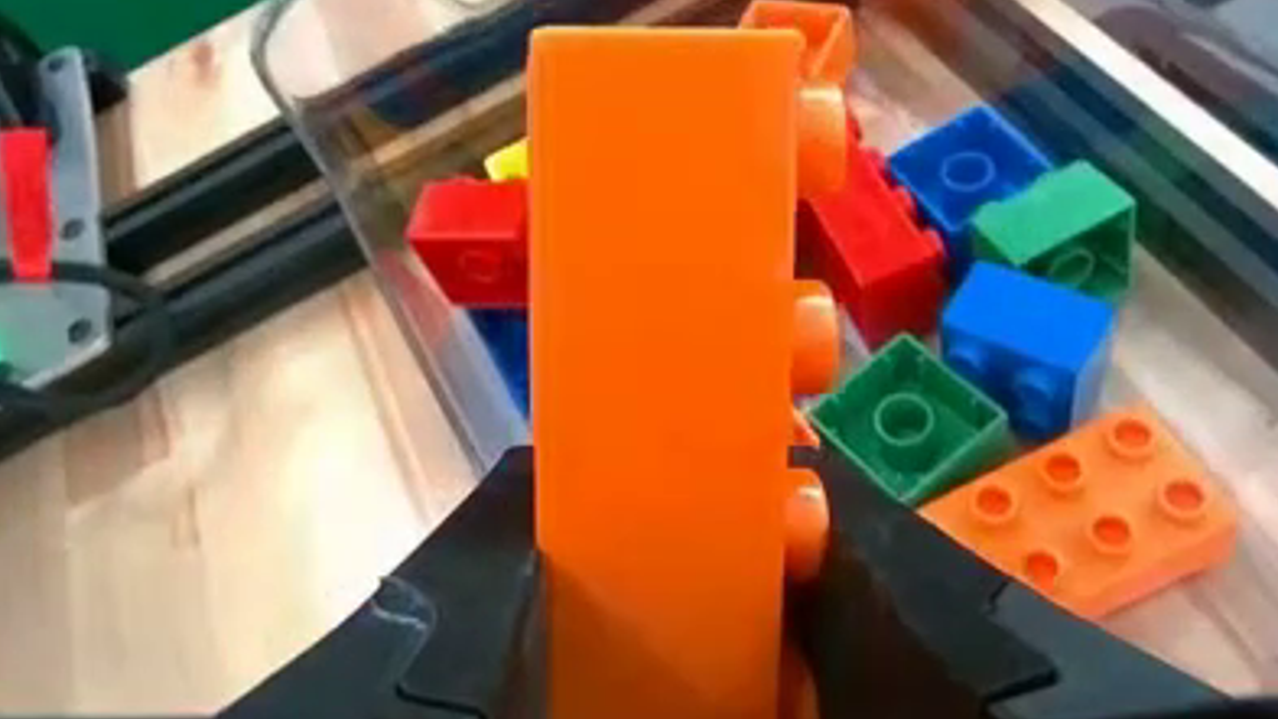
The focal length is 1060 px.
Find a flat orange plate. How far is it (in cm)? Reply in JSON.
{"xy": [1100, 502], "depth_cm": 21.8}
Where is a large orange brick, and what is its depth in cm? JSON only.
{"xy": [661, 408], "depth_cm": 7.7}
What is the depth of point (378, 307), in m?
0.352
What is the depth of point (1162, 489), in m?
0.213
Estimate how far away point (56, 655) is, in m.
0.310
